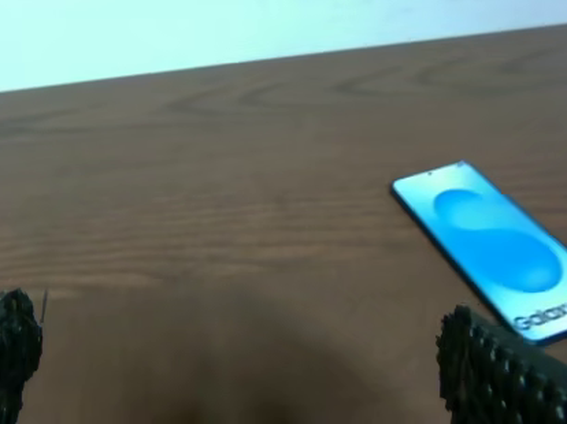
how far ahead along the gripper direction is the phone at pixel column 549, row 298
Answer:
5.5 inches.
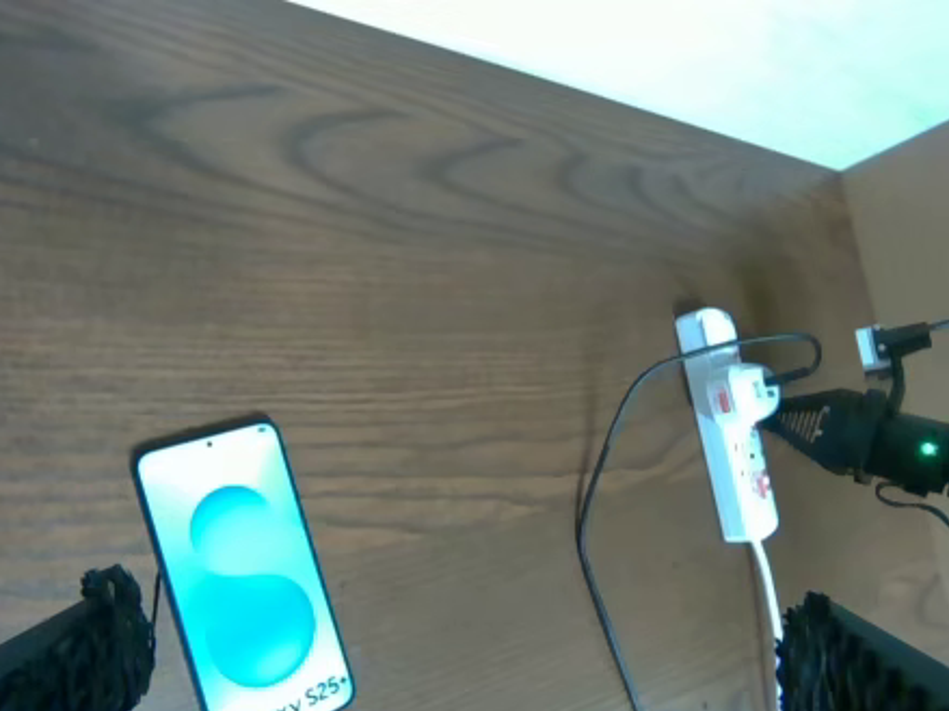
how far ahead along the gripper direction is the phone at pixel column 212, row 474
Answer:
8.9 inches.
